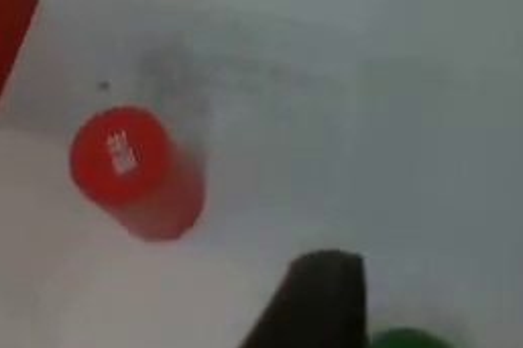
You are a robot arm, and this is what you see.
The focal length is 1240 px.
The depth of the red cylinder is 359 mm.
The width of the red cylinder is 27 mm.
